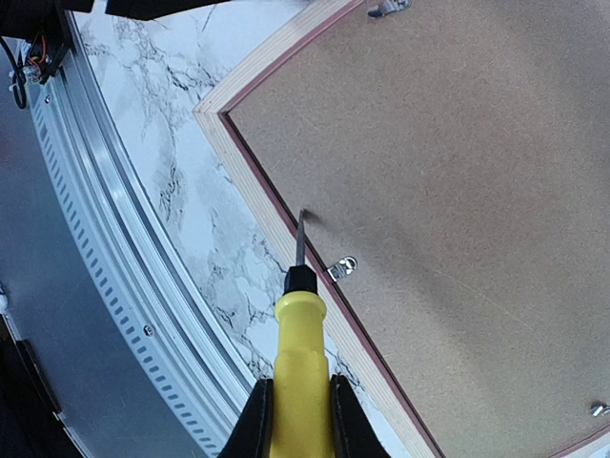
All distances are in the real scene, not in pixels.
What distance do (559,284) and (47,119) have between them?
0.467 metres

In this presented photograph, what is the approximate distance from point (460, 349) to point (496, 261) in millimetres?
52

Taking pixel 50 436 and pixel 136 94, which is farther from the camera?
pixel 50 436

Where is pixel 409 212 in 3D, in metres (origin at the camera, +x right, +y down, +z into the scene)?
(0.055, -0.007, 0.155)

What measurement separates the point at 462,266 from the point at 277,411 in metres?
0.118

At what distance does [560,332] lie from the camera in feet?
0.430

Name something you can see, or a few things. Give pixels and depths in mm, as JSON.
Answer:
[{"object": "screwdriver", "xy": [300, 334], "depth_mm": 95}]

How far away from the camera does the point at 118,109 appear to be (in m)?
0.233

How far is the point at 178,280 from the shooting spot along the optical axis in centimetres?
23.5

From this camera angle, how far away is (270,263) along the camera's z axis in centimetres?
20.2

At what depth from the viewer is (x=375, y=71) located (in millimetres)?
149

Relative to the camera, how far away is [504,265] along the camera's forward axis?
0.140m

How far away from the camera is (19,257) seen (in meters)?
0.362

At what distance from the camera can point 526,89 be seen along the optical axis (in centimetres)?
12.2

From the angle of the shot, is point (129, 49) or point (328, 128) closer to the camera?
point (328, 128)

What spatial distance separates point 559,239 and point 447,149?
0.244 ft

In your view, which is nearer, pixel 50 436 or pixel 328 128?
pixel 328 128

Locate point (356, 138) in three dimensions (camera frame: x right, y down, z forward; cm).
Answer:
(3.0, -4.4, 15.9)
